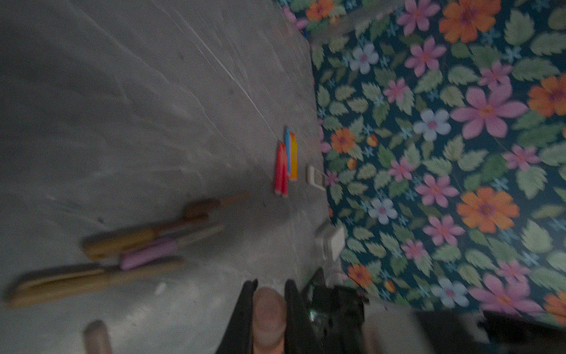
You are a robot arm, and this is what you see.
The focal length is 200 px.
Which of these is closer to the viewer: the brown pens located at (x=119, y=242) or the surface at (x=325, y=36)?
the brown pens located at (x=119, y=242)
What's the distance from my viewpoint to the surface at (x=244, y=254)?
357mm
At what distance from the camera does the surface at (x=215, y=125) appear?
325mm
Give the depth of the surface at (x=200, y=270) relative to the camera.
281mm
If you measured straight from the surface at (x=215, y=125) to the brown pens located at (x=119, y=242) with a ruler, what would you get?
199mm
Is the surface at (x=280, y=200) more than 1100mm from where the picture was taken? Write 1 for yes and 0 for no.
0
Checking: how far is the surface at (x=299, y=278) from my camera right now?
517mm
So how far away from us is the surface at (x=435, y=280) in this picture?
654mm
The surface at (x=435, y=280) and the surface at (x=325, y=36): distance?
878mm
